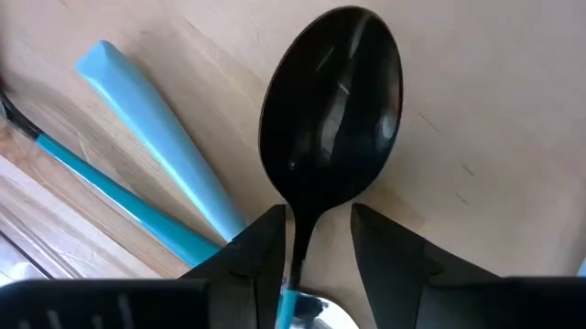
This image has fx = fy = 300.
What is the light-blue handle seen at column 108, row 69's position relative to the fingertips, in the tool frame? Left 7.2 cm, up 5.2 cm, forward 0.6 cm
